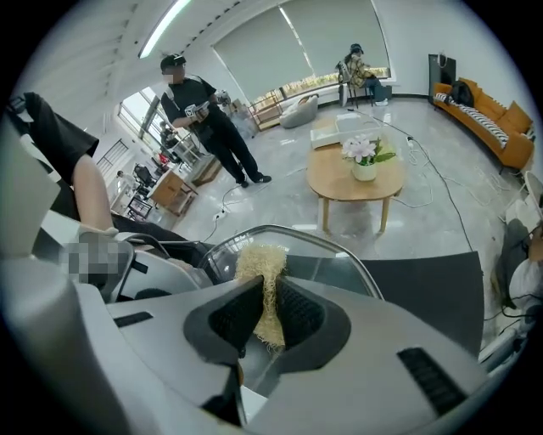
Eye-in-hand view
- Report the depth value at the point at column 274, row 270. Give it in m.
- About 0.1 metres
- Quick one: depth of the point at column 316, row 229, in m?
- About 1.0 metres
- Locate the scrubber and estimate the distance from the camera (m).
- column 260, row 270, 0.1 metres
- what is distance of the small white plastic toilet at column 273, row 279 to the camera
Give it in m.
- Not in frame
